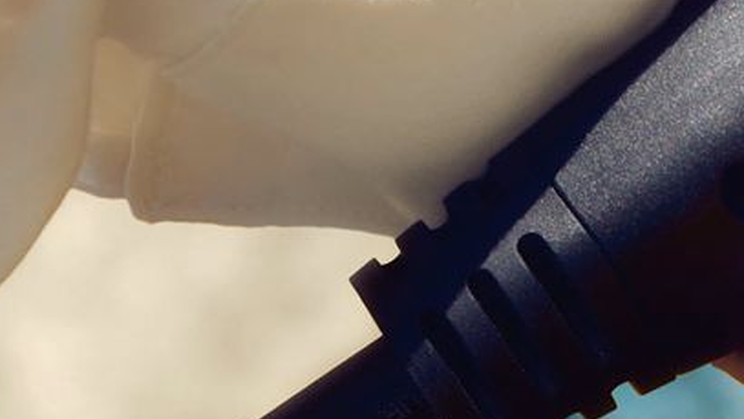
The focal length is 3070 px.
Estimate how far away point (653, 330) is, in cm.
45.8
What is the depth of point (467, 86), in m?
0.479
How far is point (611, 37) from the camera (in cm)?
47.9
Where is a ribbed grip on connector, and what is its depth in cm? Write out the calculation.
Location: (503, 322)
Opposite edges: (421, 224), (591, 416)
Apparent size = √((591 - 421)² + (416 - 224)²) = 256 px
True size ≈ 3.9 cm
Depth = focal length · true size / apparent size = 3070 · 3.9 / 256 = 46.8 cm
